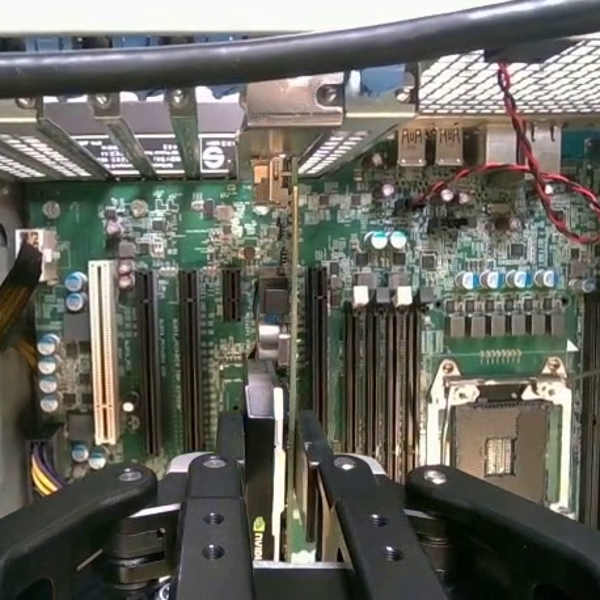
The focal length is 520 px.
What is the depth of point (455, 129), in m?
0.233
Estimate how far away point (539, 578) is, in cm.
8.2
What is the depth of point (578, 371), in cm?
26.2
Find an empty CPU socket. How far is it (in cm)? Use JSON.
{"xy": [499, 443], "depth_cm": 26.1}
